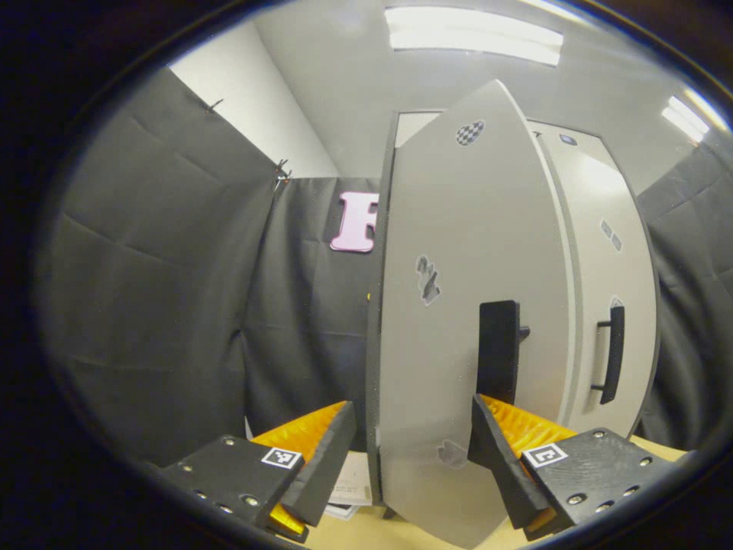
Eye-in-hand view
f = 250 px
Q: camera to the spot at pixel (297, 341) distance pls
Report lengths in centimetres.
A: 80.5 cm
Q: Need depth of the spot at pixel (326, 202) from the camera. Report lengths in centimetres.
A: 92.6 cm
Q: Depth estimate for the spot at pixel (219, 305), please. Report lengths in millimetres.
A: 723 mm
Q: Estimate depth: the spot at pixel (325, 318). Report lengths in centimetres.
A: 81.6 cm
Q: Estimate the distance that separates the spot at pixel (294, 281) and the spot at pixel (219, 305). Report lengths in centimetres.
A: 29.2 cm
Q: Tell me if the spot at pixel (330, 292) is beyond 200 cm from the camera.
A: nope
